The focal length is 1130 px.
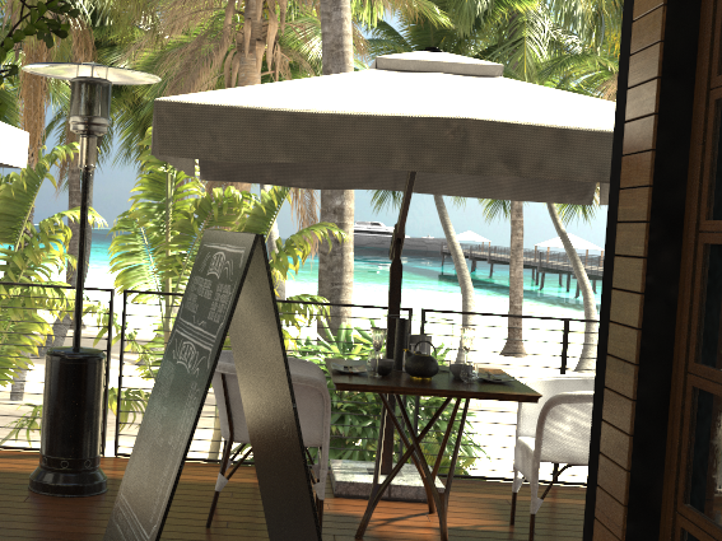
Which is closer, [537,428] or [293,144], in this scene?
[293,144]

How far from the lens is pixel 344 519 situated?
18.2ft

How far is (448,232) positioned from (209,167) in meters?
24.0

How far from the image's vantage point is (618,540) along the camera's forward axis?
12.6ft

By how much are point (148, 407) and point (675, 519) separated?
74.6 inches

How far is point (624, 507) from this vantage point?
381cm

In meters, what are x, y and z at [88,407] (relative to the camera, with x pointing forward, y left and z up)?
(5.61, 1.37, -0.69)

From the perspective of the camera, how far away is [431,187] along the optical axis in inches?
265

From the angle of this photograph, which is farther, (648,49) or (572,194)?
(572,194)

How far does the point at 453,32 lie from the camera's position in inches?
1310

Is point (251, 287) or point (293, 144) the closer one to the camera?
point (251, 287)

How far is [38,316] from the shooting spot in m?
11.1

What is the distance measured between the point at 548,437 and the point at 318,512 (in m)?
1.11

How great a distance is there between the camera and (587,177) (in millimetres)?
4368

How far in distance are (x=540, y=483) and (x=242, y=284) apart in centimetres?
370

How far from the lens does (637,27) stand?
3.99 meters

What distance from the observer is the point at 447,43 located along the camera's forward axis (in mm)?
33470

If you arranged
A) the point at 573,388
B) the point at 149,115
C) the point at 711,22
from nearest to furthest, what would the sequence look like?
the point at 711,22
the point at 573,388
the point at 149,115

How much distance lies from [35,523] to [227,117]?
2.13 meters

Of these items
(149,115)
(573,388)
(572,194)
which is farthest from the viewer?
(149,115)

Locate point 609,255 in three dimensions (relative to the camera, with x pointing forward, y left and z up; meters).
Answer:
(4.14, -0.89, 0.05)

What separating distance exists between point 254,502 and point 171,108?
2.37 metres

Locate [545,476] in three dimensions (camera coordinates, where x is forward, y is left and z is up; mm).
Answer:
(17029, -2727, -3065)
